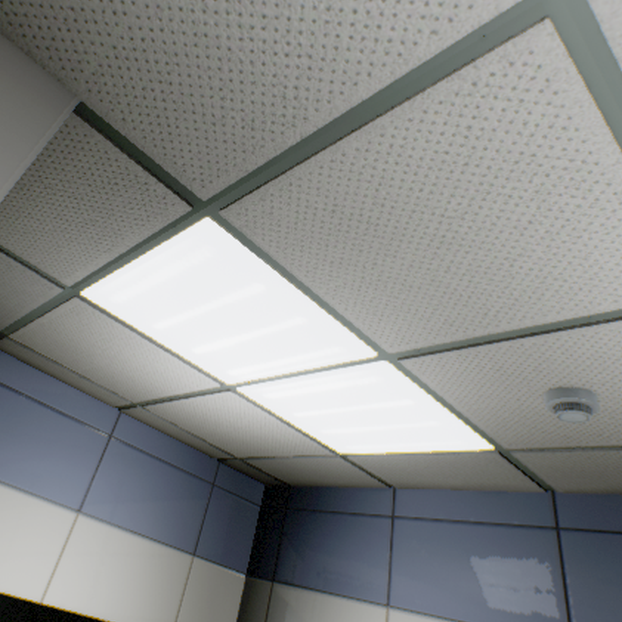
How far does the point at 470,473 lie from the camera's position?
3.00 meters

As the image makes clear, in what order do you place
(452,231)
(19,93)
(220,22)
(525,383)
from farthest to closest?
1. (525,383)
2. (452,231)
3. (19,93)
4. (220,22)

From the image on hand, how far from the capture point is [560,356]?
1.79m

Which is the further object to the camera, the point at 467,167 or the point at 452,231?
the point at 452,231

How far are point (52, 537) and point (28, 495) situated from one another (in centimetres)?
30

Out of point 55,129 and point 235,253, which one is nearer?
point 55,129

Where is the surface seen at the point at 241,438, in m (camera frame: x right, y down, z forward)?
(-0.50, 0.86, 3.37)

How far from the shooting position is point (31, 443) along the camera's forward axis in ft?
9.66

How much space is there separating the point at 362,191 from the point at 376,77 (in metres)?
0.33

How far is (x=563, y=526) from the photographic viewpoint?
9.41 ft

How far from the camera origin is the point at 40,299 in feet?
7.08

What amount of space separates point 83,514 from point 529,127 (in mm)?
3343

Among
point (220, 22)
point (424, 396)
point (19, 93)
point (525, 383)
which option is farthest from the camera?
point (424, 396)

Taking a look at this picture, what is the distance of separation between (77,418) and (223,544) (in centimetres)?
158

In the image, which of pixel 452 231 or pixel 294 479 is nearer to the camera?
pixel 452 231

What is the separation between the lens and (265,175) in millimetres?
1285

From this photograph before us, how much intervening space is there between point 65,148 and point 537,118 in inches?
48.7

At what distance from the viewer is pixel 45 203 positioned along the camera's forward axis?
152cm

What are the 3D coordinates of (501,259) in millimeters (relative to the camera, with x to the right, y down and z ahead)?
(529, -157, 1414)

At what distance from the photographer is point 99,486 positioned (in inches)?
127

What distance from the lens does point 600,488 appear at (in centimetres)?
277

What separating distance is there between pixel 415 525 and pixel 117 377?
214cm

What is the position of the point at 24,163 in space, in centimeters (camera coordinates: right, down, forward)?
(-66, -34, 98)
